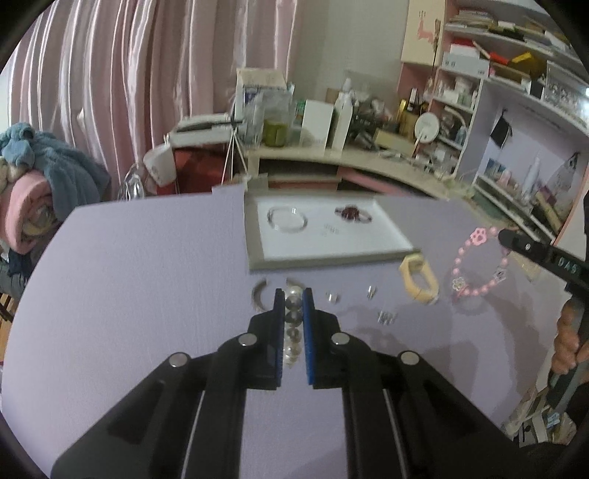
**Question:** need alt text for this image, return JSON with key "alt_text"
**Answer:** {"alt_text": "Robot grippers over a pale table with a white tray, bracelets and hair ties in a cluttered room"}

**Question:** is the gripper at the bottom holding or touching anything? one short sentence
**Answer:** A strand of shiny round beads appears to hang between the gripper's jaws.

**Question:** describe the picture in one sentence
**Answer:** A dark gripper reaches over a pale lavender table with a white tray and small ring-shaped accessories, while another gripper at the right holds a pink beaded loop, with pink curtains and cluttered shelves behind.

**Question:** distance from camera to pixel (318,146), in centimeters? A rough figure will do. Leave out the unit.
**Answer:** 85

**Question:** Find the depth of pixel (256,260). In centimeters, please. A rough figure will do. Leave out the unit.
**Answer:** 30

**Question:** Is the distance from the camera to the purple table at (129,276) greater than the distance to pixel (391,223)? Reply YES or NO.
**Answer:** NO.

